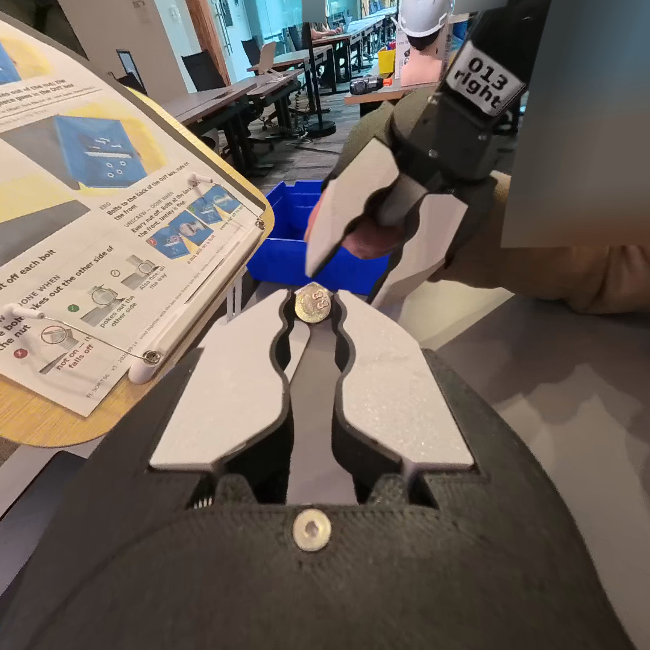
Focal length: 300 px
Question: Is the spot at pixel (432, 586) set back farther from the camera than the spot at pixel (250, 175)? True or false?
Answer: False

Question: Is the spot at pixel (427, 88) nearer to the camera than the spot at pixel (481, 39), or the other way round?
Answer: Going with the spot at pixel (481, 39).

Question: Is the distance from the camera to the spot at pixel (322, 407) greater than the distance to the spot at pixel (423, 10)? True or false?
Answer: False

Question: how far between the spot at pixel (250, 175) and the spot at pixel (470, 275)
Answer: Close to 3348 mm.

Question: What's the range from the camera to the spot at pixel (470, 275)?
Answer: It's 347 mm away.

